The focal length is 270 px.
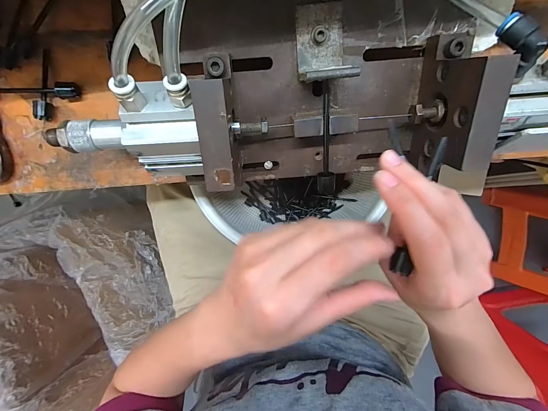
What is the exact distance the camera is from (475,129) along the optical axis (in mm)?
174

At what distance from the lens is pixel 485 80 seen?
0.162 metres

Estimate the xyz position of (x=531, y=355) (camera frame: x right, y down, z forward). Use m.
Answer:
(0.709, 0.413, 0.749)

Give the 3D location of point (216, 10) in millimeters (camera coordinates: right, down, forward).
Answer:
(-42, -144, 201)

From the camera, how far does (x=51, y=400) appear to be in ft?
2.079

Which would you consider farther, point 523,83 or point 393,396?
point 393,396

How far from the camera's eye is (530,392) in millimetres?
275

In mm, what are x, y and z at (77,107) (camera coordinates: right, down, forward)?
(-191, -95, 264)

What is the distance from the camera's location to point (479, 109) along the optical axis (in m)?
0.169

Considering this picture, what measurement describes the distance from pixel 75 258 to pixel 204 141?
1.691 ft

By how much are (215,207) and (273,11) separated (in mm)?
325

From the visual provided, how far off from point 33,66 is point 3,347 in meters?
0.660

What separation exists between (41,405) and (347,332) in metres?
0.742

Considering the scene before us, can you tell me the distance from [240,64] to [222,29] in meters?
0.026

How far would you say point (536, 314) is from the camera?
1135mm

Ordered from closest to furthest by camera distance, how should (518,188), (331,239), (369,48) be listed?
(331,239) → (369,48) → (518,188)

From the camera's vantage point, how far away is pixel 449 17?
0.209m

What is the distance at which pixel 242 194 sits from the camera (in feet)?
1.849

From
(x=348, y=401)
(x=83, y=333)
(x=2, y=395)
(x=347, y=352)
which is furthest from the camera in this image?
(x=83, y=333)

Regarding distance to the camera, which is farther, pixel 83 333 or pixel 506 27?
pixel 83 333

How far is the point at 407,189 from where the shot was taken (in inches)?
6.12

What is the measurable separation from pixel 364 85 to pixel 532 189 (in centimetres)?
93.8

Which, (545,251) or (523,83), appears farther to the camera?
(545,251)
